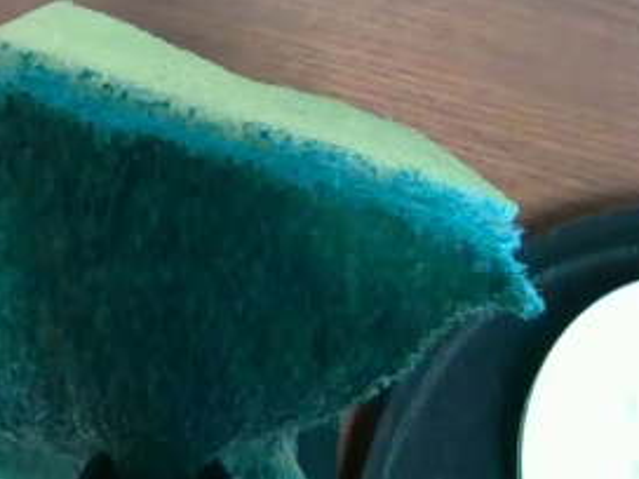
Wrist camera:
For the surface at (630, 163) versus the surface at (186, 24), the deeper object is the surface at (630, 163).
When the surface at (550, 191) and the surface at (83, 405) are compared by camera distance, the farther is the surface at (550, 191).
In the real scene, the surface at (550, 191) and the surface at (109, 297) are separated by 35 centimetres, point to point.
